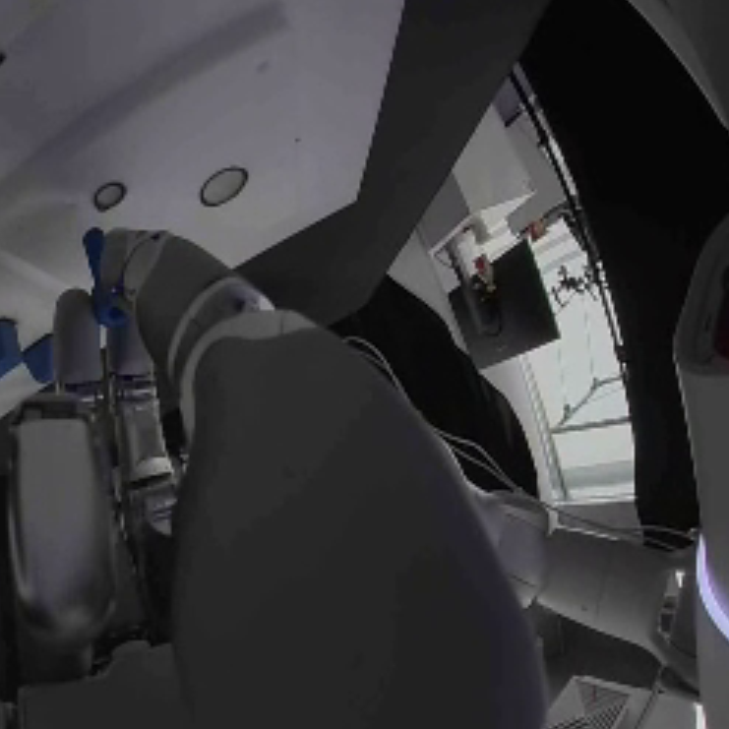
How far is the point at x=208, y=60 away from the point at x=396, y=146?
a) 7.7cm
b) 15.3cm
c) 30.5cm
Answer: b
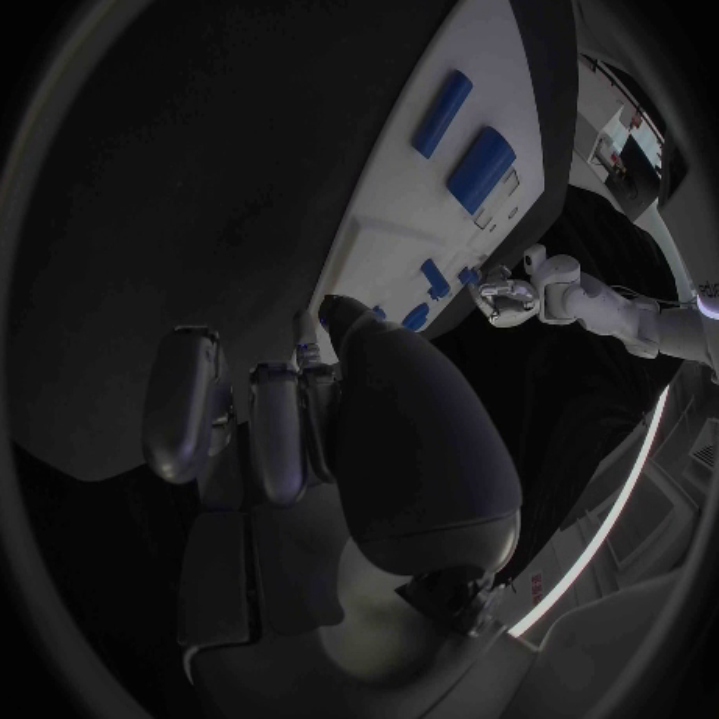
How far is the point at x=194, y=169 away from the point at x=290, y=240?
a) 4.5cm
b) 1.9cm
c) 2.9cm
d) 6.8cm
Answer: d
